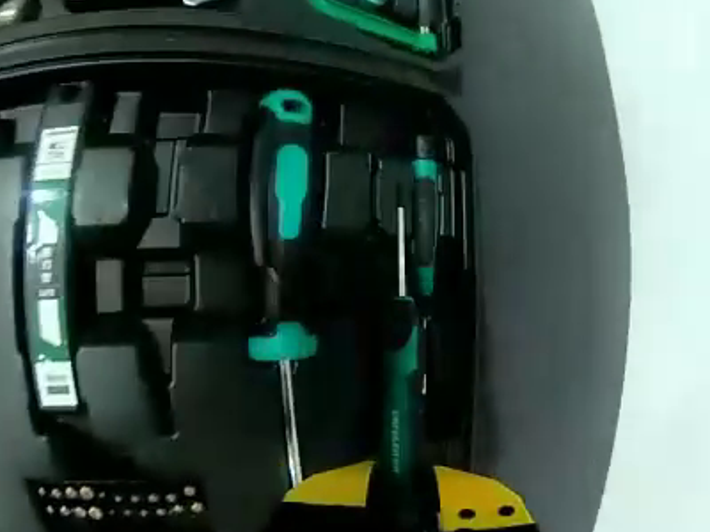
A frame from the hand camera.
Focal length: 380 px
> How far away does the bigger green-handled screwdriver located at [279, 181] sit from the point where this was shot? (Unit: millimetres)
I'd say 135 mm.
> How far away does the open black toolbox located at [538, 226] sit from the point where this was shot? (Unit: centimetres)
I'd say 21.6 cm.
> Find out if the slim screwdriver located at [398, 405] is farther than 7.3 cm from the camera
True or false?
true
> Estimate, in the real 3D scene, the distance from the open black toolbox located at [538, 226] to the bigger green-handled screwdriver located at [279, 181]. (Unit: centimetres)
approx 16.4 cm
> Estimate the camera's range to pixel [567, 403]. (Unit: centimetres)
Pixel [567, 403] sits about 23.6 cm away.
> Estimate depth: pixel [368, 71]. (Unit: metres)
0.152 m.
